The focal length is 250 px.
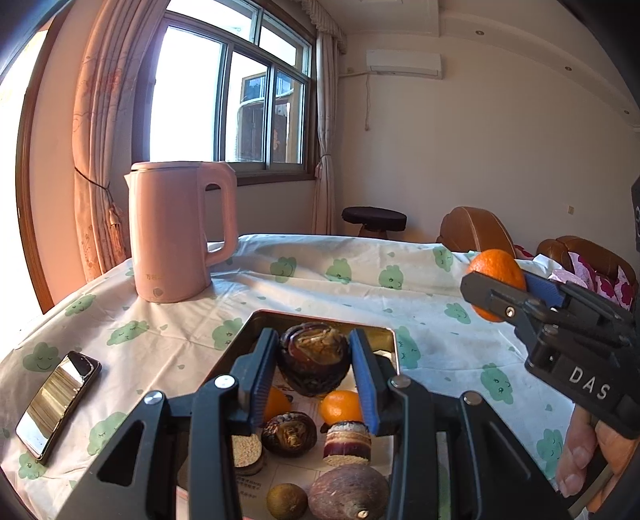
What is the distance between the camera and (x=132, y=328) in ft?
0.855

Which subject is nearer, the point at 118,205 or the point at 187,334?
the point at 187,334

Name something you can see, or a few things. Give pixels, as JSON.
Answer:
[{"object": "open tin box", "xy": [390, 342]}]

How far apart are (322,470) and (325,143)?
241.2cm

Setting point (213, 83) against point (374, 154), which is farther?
point (374, 154)

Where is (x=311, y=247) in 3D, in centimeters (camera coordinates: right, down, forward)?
(-0.2, -4.8, 44.0)

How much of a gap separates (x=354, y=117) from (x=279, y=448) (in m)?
2.761

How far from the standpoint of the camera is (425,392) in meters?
0.069

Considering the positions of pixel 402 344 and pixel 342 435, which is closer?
pixel 342 435

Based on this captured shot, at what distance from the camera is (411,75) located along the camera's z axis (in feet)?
5.702

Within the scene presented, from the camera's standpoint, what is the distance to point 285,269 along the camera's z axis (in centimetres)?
41.5

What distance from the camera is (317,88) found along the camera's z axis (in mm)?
1885

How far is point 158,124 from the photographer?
85.3 centimetres

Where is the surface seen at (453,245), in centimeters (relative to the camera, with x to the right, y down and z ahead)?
(103.0, -20.5, 157.3)

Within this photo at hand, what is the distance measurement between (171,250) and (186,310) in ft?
0.298

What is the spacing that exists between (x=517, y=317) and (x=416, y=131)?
258.4 centimetres

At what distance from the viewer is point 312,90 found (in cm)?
188.9

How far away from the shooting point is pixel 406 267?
1.372 feet
